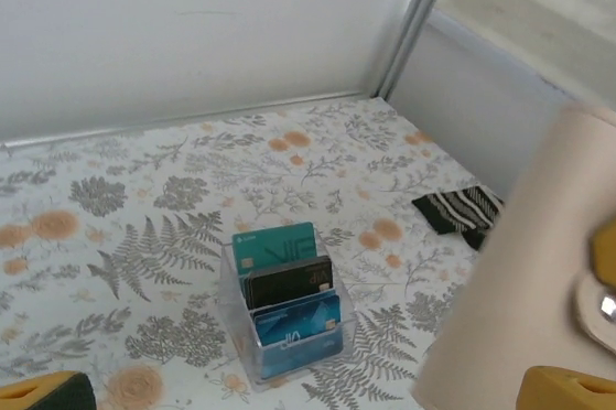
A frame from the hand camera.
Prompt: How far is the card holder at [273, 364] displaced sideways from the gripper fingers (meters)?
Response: left 0.022

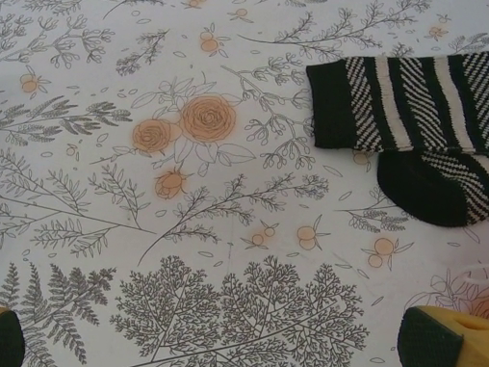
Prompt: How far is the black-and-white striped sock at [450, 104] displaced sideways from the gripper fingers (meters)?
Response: right 0.165

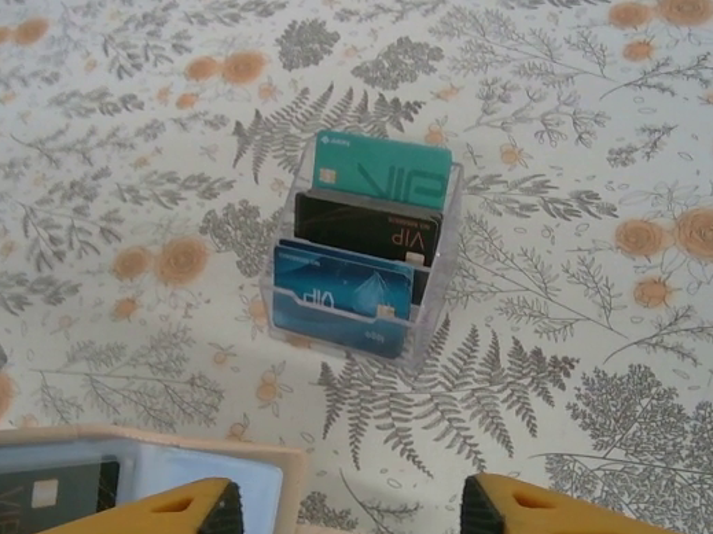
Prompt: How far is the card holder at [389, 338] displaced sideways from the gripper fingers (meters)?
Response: right 0.023

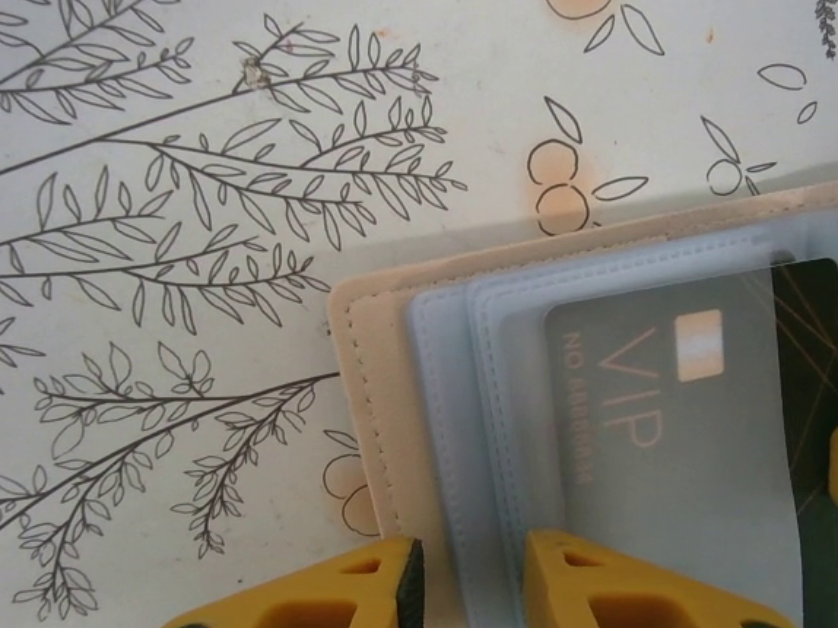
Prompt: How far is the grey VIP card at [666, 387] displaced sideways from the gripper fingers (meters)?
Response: right 0.033

